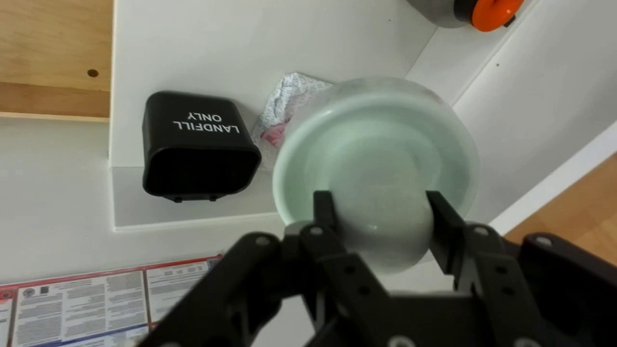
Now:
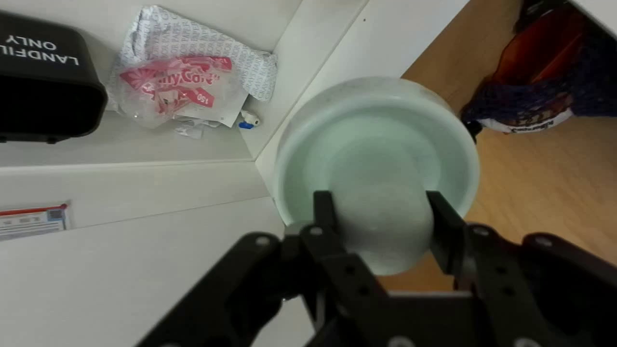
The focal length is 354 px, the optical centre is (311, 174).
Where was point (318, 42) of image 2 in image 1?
[442, 88]
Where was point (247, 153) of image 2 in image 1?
hidden
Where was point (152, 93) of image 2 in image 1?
hidden
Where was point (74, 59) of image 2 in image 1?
[235, 127]
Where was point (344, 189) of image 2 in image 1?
moved
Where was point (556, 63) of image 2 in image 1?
out of view
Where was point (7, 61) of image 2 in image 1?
[190, 136]
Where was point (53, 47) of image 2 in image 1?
[219, 119]
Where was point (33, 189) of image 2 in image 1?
[195, 240]
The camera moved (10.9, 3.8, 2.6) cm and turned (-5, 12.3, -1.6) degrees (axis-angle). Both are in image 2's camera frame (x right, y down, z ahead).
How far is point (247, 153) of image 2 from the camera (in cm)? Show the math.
In image 1: hidden, so can't triangulate
Depth ≈ 97.6 cm
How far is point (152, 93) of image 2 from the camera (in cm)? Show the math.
In image 1: hidden, so can't triangulate
Depth ≈ 65.4 cm
